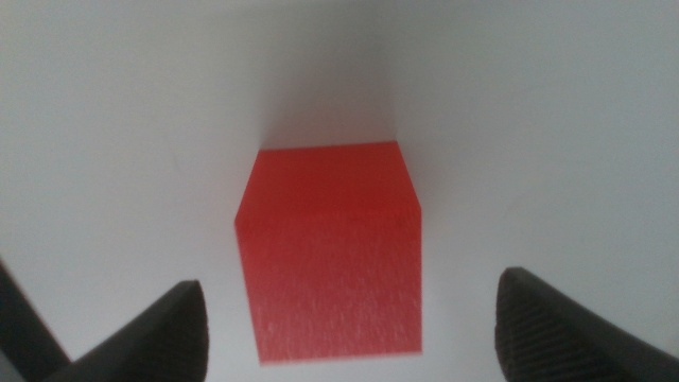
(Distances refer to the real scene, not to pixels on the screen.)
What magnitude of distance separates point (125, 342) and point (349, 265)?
0.182ft

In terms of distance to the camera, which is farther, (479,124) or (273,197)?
(479,124)

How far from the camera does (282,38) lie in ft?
0.49

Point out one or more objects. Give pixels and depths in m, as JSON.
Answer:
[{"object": "red cube", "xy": [331, 253], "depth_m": 0.123}]

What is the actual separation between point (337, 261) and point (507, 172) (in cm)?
7.7

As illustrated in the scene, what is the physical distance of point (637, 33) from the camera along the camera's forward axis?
0.15 m

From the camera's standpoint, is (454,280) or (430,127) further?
(454,280)

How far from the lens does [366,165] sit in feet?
0.49

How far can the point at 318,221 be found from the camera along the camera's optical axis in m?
0.12

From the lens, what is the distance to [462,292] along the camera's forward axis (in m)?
0.19

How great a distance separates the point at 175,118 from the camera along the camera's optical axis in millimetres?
160

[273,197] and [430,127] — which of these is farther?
[430,127]

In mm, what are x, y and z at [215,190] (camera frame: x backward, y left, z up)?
(-171, 46, 1)

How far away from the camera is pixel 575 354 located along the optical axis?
0.274 feet

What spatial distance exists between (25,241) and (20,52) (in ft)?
0.23

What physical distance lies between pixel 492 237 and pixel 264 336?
0.09 meters

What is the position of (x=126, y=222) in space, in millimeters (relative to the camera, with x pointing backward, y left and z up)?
(-176, 80, -11)

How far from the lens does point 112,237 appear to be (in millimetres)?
178
